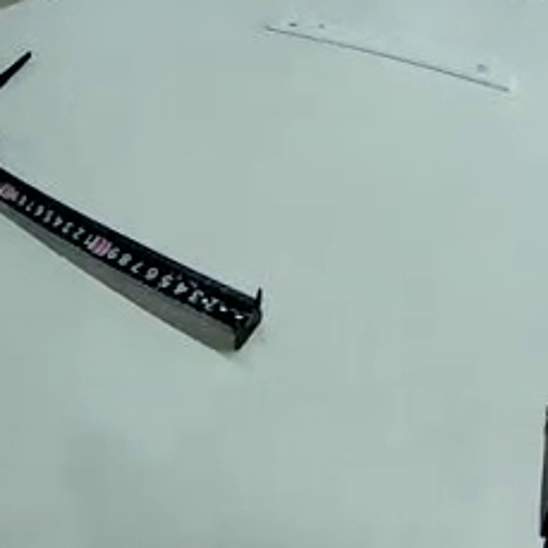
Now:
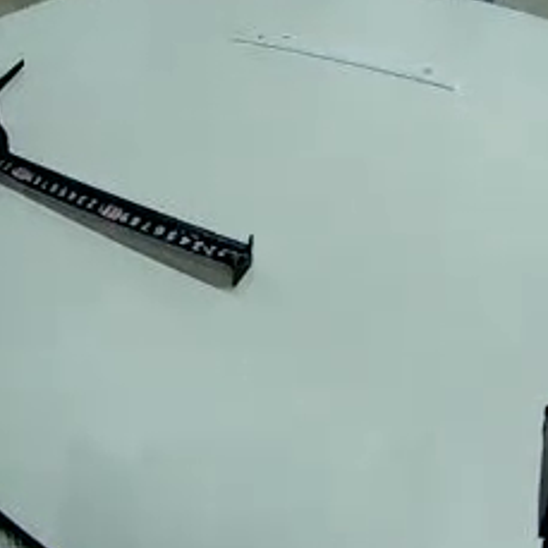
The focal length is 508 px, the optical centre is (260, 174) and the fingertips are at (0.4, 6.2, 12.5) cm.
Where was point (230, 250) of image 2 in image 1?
[235, 305]
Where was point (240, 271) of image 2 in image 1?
[245, 331]
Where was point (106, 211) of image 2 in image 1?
[93, 244]
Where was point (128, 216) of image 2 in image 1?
[117, 252]
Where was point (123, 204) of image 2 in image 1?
[112, 237]
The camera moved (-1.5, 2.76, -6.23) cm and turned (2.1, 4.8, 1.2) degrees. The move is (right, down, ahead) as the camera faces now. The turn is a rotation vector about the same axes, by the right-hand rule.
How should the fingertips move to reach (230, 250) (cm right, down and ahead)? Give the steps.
Match in image 1: (235, 305)
Lens distortion: small
Without the rotation = (235, 305) rotated by (-2.1, -4.8, -1.2) degrees = (195, 327)
Shift in y = 327 - 250 = 77 px
Pixels from centre = 327 - 174 = 153 px
Depth = (focal length · move down - pixels from centre · move ahead) / shift = (508 · 2.76 - 153 · (-6.23)) / 77 = (1402.08 - (-953.19)) / 77 = 2355.27 / 77 = 30.6 cm
Right of the camera = (x - centre x) · depth / focal length = (230 - 260) · 30.6 / 508 = -1.8 cm
Down from the camera = (y - centre y) · depth / focal length = (250 - 174) · 30.6 / 508 = 4.6 cm
Offset = (right, down, depth) - fingertips = (-1.8, 4.6, 30.6) - (0.4, 6.2, 12.5) = (-2.2, -1.6, 18.1) cm
Between the fingers? no
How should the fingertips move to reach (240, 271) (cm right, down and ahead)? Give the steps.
Match in image 1: (245, 331)
Lens distortion: small
Without the rotation = (245, 331) rotated by (-2.1, -4.8, -1.2) degrees = (205, 353)
Shift in y = 353 - 271 = 82 px
Pixels from centre = 353 - 174 = 179 px
Depth = (focal length · move down - pixels from centre · move ahead) / shift = (508 · 2.76 - 179 · (-6.23)) / 82 = (1402.08 - (-1115.17)) / 82 = 2517.25 / 82 = 30.7 cm
Right of the camera = (x - centre x) · depth / focal length = (240 - 260) · 30.7 / 508 = -1.2 cm
Down from the camera = (y - centre y) · depth / focal length = (271 - 174) · 30.7 / 508 = 5.9 cm
Offset = (right, down, depth) - fingertips = (-1.2, 5.9, 30.7) - (0.4, 6.2, 12.5) = (-1.6, -0.3, 18.2) cm
Between the fingers? no
